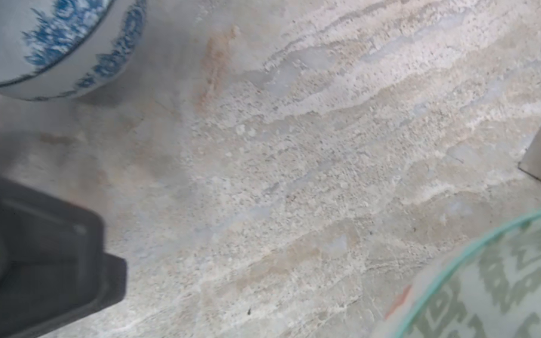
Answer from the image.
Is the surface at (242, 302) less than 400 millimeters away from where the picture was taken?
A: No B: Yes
B
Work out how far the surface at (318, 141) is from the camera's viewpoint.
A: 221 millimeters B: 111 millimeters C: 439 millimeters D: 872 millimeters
A
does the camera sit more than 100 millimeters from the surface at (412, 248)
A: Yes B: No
A
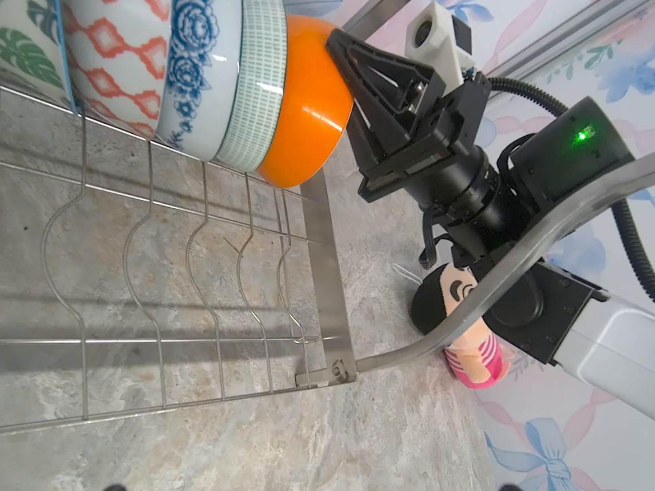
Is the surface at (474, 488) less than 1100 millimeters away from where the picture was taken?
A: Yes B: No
A
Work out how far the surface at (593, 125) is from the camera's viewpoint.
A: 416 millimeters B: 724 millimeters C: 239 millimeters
C
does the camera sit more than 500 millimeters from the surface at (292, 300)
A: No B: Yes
A
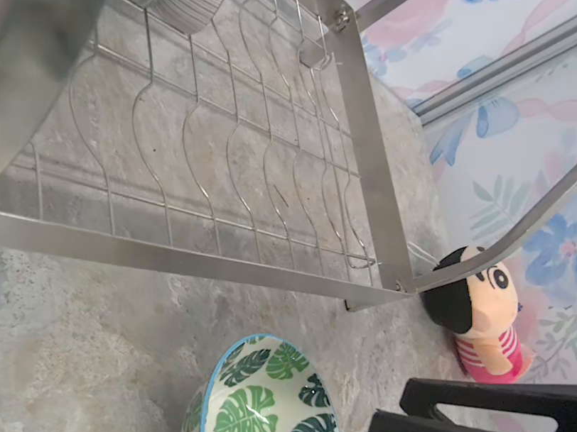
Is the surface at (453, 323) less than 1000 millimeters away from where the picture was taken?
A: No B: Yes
B
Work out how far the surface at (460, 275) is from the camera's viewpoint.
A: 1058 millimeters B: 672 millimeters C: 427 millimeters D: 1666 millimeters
C
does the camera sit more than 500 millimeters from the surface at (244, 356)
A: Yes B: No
B
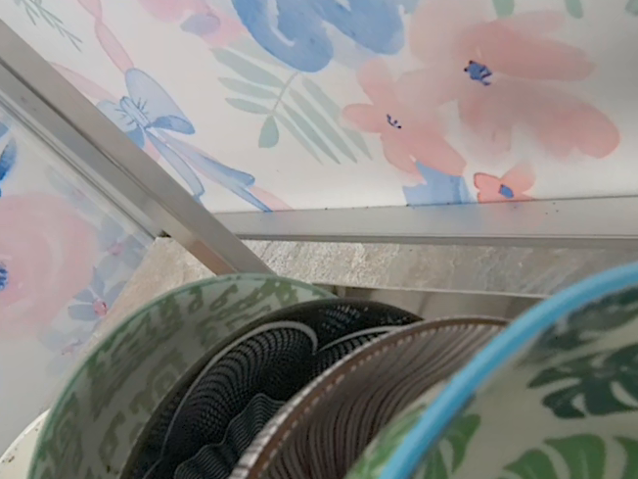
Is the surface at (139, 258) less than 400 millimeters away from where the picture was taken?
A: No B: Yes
A
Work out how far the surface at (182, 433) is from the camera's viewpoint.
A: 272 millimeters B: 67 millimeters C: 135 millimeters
C
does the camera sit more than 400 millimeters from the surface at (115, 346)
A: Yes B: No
B
